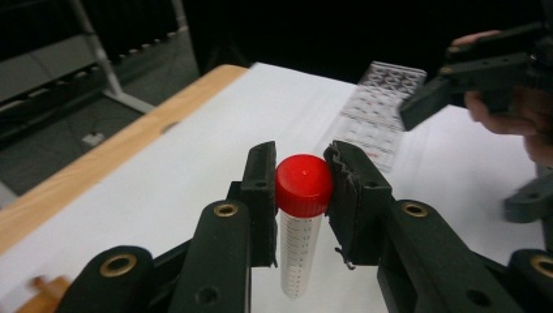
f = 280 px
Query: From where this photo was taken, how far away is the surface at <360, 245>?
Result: ~7.6 cm.
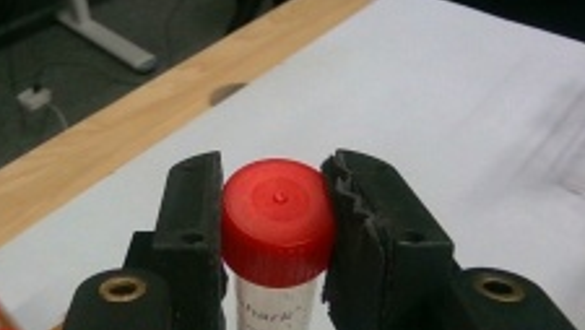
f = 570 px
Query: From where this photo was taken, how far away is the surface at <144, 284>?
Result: ~6.8 cm.
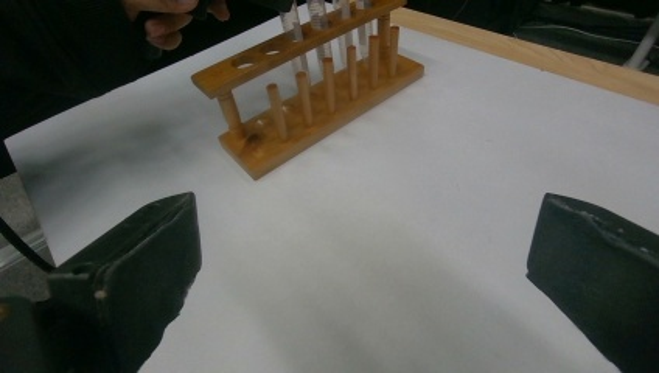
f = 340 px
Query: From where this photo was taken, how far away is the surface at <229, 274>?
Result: ~25.3 cm.
